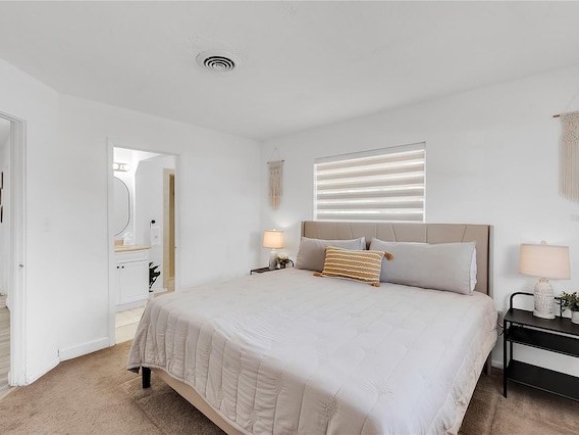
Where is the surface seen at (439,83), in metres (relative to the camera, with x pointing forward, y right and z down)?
(2.67, 1.32, -1.18)

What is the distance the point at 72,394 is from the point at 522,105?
4307mm

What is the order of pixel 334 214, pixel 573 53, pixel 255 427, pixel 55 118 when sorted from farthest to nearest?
pixel 334 214, pixel 55 118, pixel 573 53, pixel 255 427

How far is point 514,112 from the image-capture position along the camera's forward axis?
8.68 feet

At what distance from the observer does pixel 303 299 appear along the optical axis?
228 cm

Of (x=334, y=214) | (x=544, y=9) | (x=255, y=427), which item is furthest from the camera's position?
(x=334, y=214)

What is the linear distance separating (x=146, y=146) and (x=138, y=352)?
7.26 feet

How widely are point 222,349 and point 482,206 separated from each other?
258 centimetres

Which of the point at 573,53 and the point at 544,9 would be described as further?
the point at 573,53

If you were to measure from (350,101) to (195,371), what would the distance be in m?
2.75

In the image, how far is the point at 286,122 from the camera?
12.4ft

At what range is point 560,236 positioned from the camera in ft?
8.05

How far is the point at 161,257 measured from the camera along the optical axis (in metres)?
4.96

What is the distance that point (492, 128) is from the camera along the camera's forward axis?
275 cm

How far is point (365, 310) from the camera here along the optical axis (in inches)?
80.2

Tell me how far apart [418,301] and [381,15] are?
1.91m

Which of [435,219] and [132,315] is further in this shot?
[132,315]

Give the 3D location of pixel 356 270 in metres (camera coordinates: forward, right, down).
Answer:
(2.88, 0.64, 0.50)

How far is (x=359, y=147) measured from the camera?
362 cm

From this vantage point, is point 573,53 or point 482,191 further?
point 482,191

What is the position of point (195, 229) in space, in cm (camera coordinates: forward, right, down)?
(389, -125, 15)

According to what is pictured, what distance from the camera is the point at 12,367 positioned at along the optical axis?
2.33 m

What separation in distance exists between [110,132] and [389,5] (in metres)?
2.85
